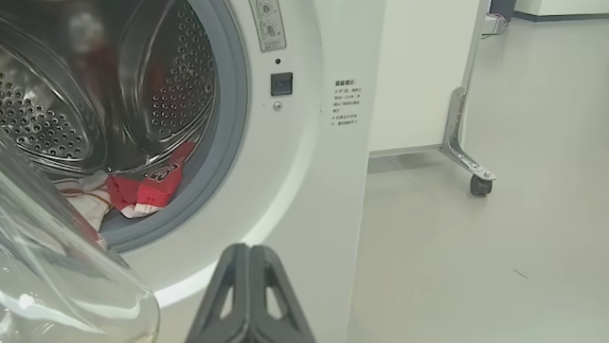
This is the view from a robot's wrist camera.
**Who's farther from the camera here, point (403, 151) or point (483, 281)?**
point (403, 151)

**I want to know how far point (421, 250) is from the camera. Measure in mm. Roughly is fine.**
857

**Looking at this photo, what's the depth of point (548, 30) (mm)? Roughly is fine.**
2224

**Estimate, in the real 3D scene, the distance from point (184, 260) to point (548, 30). Measure in mm. Roughly is fine.**
2261

**Roughly how much farther back than point (356, 132) is point (415, 131) (mm)? Roughly is fine.**
746

**What's the depth to point (184, 260) (mm)? Roughly is fine.**
444

